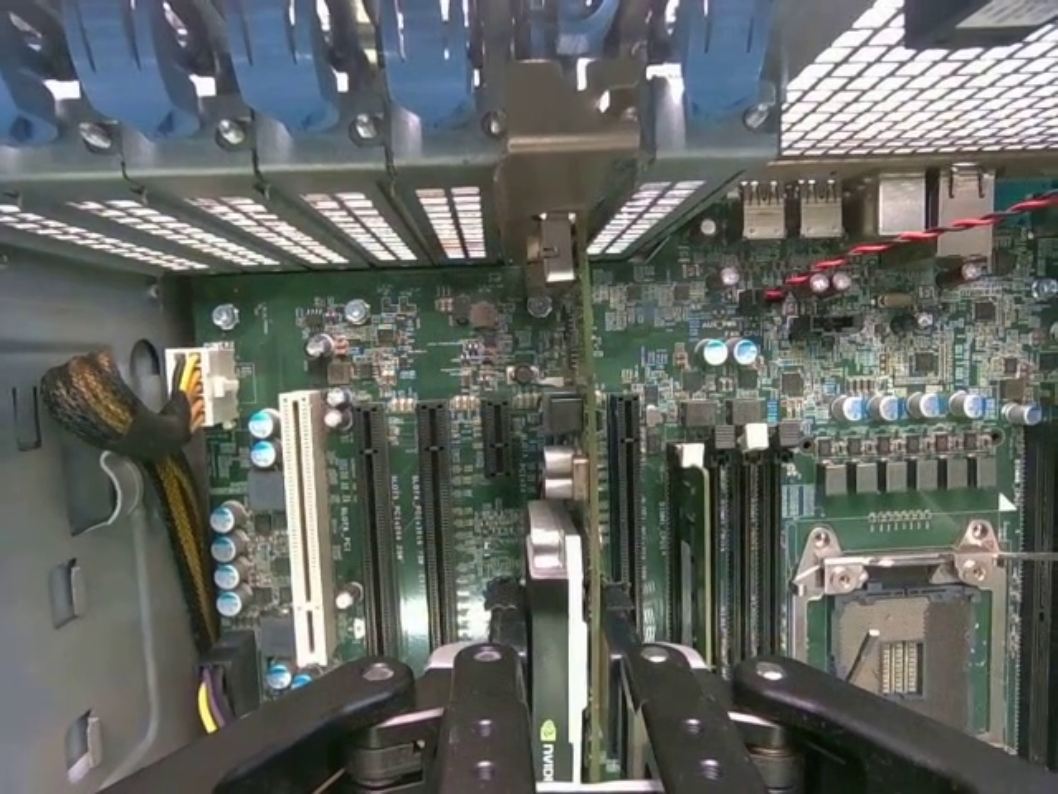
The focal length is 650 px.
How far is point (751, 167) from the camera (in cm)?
10.9
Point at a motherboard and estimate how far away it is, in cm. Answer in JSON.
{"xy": [805, 480], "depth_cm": 21.7}
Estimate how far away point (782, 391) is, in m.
0.215
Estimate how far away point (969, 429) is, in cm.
21.8
